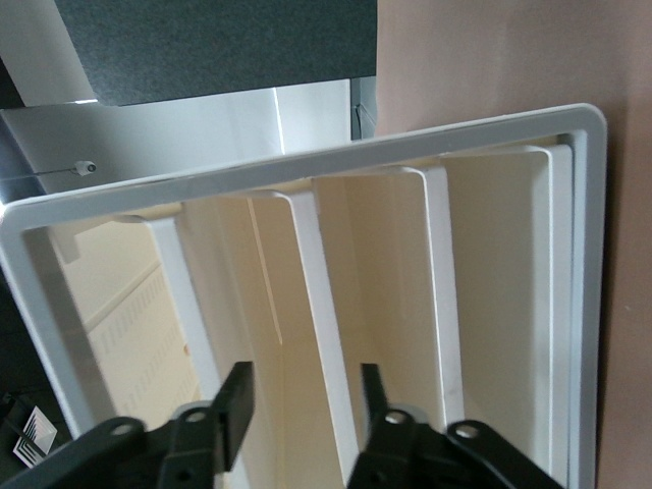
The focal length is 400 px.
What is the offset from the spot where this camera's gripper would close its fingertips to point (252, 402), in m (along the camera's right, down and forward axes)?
(-0.022, 0.003, 0.002)

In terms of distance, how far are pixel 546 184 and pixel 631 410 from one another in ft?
0.43

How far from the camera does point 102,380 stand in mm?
219

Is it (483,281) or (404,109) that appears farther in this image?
(404,109)

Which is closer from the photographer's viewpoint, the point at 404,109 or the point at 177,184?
the point at 177,184

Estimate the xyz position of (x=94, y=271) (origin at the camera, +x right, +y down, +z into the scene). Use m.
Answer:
(-0.142, 0.014, 0.236)

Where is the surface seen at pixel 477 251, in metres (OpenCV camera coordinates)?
(0.097, 0.001, 0.259)

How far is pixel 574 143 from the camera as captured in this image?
0.648 feet

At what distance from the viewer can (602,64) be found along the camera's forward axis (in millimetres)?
200

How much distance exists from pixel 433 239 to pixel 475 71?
0.19 meters

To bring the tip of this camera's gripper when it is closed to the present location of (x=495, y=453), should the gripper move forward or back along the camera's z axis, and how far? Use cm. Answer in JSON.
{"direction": "back", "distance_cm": 6.5}

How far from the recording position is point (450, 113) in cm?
37.6

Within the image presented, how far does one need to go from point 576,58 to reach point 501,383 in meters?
0.23

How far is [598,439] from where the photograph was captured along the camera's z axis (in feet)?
0.81

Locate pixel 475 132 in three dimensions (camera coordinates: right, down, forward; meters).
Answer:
(0.069, -0.055, 0.187)

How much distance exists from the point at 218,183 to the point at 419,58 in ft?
1.13

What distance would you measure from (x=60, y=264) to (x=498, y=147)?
0.23 m

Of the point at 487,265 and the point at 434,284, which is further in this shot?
the point at 487,265

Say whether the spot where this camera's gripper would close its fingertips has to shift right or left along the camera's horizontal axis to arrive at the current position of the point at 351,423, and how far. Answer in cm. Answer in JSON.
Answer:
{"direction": "right", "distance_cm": 2.3}

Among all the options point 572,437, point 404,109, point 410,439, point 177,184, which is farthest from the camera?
point 404,109

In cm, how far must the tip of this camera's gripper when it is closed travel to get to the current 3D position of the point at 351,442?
7.9

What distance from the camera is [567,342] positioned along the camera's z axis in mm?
234

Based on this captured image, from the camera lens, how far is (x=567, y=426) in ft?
0.82

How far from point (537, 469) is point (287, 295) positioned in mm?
457

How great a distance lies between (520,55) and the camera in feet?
0.86

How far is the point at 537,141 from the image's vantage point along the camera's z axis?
0.20m

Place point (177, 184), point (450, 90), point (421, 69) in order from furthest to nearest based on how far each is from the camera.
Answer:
point (421, 69) → point (450, 90) → point (177, 184)
